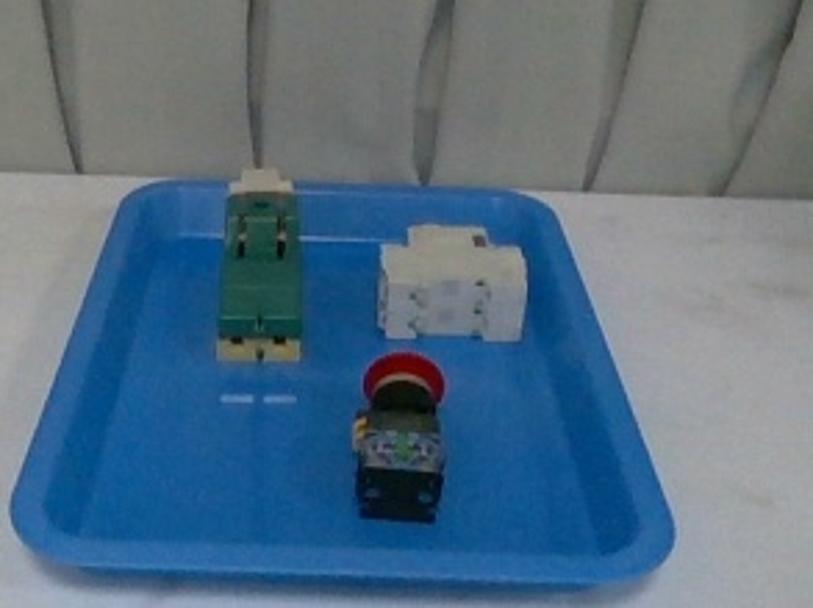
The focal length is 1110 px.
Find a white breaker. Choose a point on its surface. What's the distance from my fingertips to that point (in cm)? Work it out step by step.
Where the fingertips would meet: pixel (382, 513), depth ≈ 10.2 cm
White breaker: pixel (448, 284), depth ≈ 57.6 cm
Forward = object depth - fingertip depth = 57.6 - 10.2 = 47.4 cm
Right of the fingertips ≈ 7.6 cm
Down from the fingertips ≈ -1.9 cm
Straight-line distance = √(forward² + right² + down²) = √(47.4² + 7.6² + (-1.9)²) = 48.0 cm
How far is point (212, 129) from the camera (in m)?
0.723
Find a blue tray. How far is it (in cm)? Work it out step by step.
Position in the image: (184, 465)
Edge pixels: (57, 376), (623, 391)
Apparent size = √((623 - 57)² + (391 - 376)²) = 566 px
True size ≈ 25.7 cm
Depth = focal length · true size / apparent size = 1110 · 25.7 / 566 = 50.4 cm
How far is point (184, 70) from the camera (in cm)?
69.6
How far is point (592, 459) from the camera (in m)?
0.491
